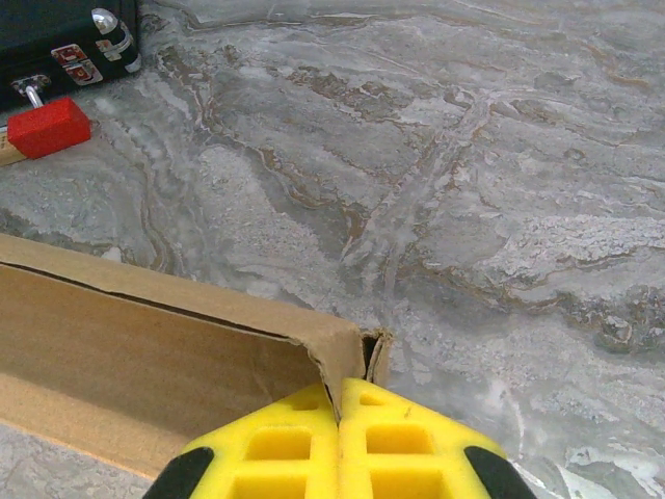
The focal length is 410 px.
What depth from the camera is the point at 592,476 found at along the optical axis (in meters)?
0.223

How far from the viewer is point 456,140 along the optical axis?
0.332 m

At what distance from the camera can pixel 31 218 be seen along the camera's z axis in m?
0.357

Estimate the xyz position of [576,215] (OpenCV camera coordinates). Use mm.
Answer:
(175, -25, 291)

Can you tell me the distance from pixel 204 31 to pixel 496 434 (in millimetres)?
464

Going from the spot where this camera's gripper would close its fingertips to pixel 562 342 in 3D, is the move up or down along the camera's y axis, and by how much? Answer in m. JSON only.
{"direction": "down", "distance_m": 0.023}

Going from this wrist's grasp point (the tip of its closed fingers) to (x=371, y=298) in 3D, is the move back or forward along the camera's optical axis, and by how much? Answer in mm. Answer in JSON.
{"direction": "forward", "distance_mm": 191}

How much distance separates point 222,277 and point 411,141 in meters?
0.188

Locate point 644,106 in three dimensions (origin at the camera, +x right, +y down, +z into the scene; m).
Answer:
(0.250, -0.115, 0.323)

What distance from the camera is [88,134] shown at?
38.8cm

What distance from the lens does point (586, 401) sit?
239 mm

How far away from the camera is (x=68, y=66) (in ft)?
1.267

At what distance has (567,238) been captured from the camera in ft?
0.932

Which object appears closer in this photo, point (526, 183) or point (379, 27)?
point (526, 183)

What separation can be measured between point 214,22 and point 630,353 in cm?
48.5

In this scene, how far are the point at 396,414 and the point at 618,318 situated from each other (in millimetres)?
250

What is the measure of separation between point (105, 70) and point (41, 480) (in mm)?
360

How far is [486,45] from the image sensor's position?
1.227 ft

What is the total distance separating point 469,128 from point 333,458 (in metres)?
0.325

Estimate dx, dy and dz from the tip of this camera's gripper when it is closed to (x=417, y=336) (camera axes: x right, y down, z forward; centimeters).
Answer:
(5.4, 2.2, 17.6)

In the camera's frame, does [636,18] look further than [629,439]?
Yes

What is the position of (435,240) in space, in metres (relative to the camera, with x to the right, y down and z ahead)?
(0.074, -0.007, 0.297)

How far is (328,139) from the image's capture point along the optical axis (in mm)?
350

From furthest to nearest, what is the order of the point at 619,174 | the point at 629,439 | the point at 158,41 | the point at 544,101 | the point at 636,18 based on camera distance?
the point at 158,41 > the point at 636,18 > the point at 544,101 > the point at 619,174 > the point at 629,439

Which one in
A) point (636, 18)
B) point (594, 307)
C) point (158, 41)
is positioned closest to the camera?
point (594, 307)

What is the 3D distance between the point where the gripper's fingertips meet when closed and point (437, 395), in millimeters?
180
